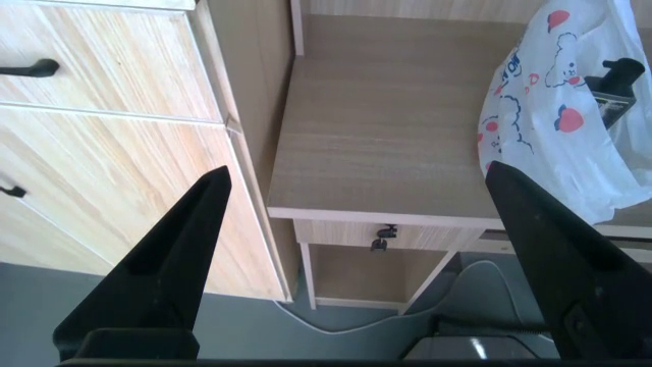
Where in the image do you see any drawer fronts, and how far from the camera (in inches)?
(91, 133), 16.7 inches
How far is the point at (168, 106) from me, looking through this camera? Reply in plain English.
The distance between the camera and the point at (168, 106) comes out to 14.5 inches.
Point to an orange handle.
This image doesn't seem to have an orange handle in it.
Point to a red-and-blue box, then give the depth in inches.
I can't answer that: there isn't a red-and-blue box in the photo.
